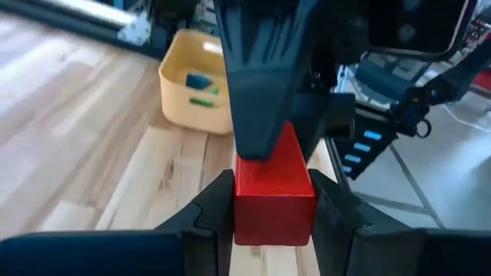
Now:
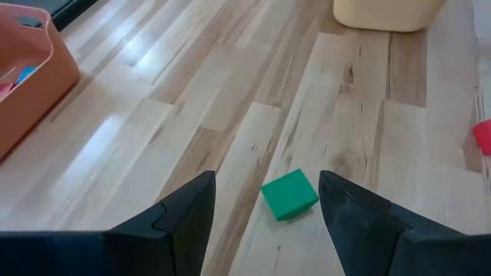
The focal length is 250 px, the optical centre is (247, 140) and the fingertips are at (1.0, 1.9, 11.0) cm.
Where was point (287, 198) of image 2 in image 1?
out of view
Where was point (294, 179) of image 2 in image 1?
out of view
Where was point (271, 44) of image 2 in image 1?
[97, 133]
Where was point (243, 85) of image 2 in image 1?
[53, 180]
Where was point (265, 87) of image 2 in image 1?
[81, 182]
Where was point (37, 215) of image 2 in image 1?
out of view
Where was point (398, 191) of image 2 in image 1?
out of view
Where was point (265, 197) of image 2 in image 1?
out of view
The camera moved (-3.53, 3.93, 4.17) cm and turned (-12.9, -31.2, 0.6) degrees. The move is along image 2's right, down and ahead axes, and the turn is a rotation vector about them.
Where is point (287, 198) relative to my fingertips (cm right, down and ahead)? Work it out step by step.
Same point in image 1: out of view, so can't triangulate
Depth by eye ≈ 19.8 cm
Right of the camera = (x − centre x) × depth / focal length = (287 − 247) × 19.8 / 250 = 3.2 cm
Down from the camera = (y − centre y) × depth / focal length = (198 − 140) × 19.8 / 250 = 4.6 cm
From the fingertips = (right, down, depth) − fingertips = (3.2, 4.6, 19.8) − (1.0, 1.9, 11.0) = (2.2, 2.7, 8.8) cm
Between the fingers? no
